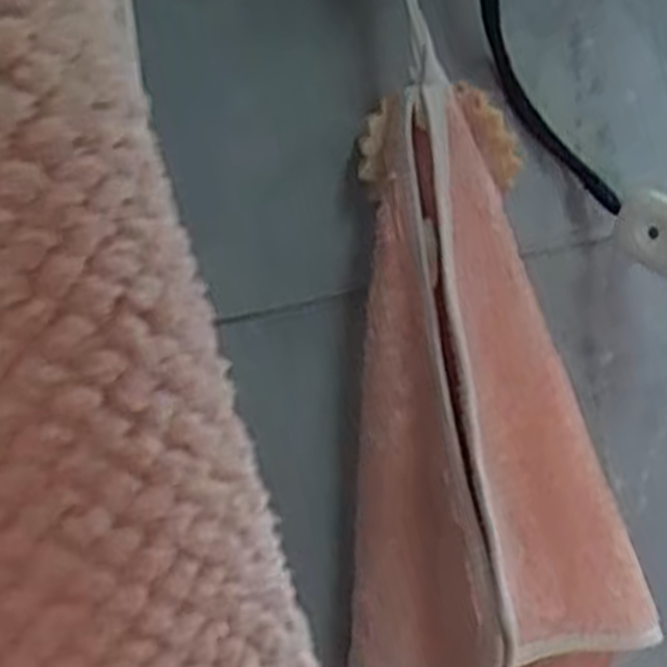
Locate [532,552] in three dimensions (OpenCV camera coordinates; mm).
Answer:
(93, 103, 528)

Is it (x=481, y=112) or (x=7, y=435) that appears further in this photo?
(x=481, y=112)

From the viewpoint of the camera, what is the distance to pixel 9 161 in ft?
0.46

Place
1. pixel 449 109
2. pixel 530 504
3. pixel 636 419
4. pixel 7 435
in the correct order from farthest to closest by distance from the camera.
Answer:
pixel 636 419, pixel 530 504, pixel 449 109, pixel 7 435

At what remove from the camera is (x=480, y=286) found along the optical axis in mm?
482

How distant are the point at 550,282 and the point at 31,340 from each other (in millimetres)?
441

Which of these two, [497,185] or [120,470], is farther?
[497,185]

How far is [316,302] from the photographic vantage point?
537mm

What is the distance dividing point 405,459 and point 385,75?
0.18m

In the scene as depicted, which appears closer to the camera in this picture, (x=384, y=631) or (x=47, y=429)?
(x=47, y=429)

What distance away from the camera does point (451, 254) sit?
0.48 metres

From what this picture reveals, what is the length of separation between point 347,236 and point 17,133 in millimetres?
393

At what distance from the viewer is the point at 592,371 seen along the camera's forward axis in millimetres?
556

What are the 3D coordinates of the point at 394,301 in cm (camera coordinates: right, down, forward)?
(2.7, -1.4, 50.0)

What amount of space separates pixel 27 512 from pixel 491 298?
35.3 centimetres

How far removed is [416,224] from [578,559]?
0.18 meters

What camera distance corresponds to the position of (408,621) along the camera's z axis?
0.53m

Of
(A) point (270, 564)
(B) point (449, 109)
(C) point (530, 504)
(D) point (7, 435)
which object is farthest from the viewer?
(C) point (530, 504)

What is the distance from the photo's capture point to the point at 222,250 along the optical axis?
0.51 metres

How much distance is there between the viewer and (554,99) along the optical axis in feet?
1.72

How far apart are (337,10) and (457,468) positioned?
9.51 inches

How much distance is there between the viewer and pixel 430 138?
470 mm

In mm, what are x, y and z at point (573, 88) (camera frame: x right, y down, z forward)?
(114, -117, 525)
